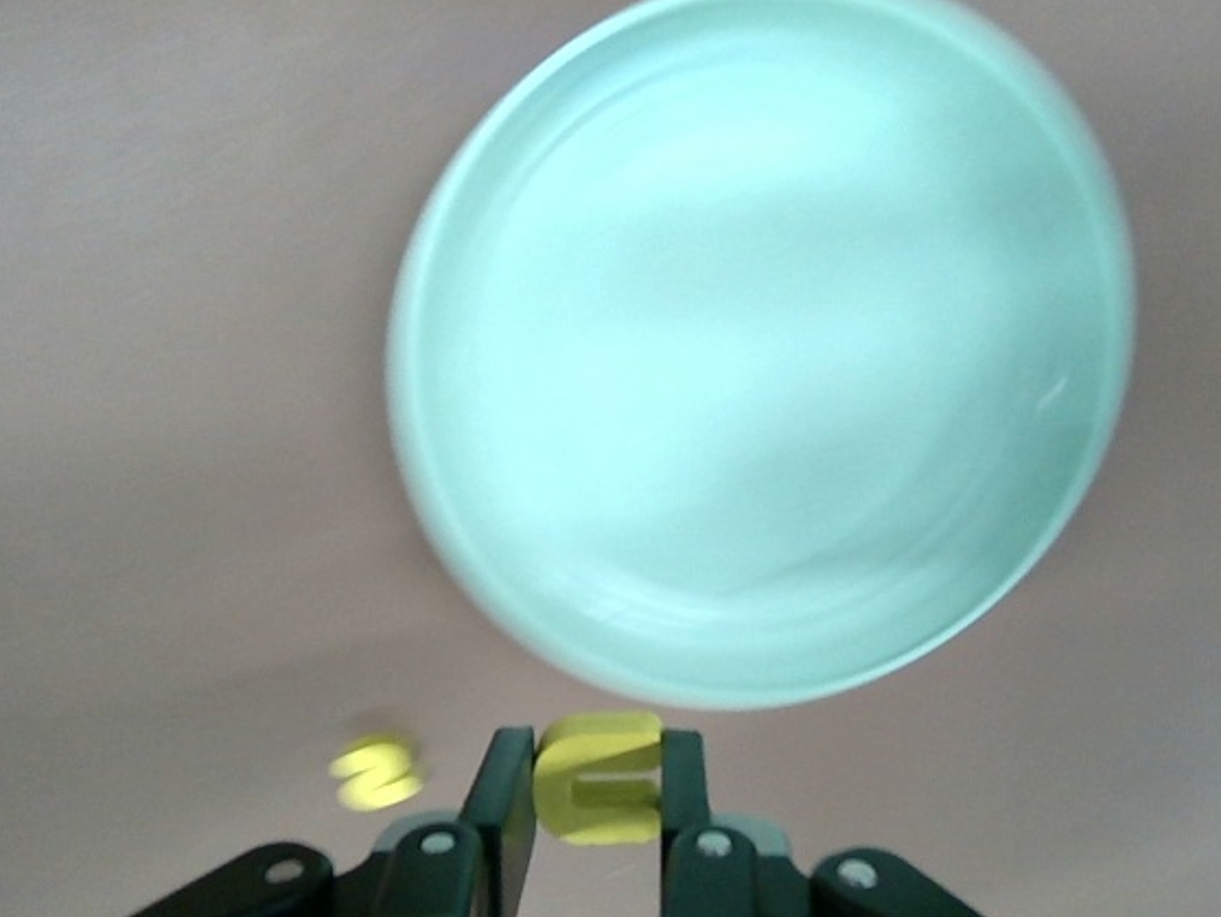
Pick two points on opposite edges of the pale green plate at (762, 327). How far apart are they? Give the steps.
Real size ≈ 19.5 cm
Opposite edges: (514, 89), (1010, 586)
Apparent size = √((1010 - 514)² + (586 - 89)²) = 702 px
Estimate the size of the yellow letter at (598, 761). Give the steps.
Real size ≈ 2.4 cm
Opposite edges: (598, 714), (598, 843)
Apparent size = 843 - 714 = 129 px
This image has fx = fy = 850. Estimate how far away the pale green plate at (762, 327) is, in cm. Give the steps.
Depth = focal length · real size / apparent size = 850 · 19.5 / 702 = 23.6 cm
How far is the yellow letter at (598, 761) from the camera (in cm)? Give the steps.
Depth = focal length · real size / apparent size = 850 · 2.4 / 129 = 15.8 cm
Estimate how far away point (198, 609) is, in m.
0.262
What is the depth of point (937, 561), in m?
0.266
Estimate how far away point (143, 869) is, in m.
0.295
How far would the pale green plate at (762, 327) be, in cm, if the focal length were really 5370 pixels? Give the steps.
Depth = focal length · real size / apparent size = 5370 · 19.5 / 702 = 149.2 cm
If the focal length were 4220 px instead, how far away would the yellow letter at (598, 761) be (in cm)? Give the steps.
Depth = focal length · real size / apparent size = 4220 · 2.4 / 129 = 78.5 cm
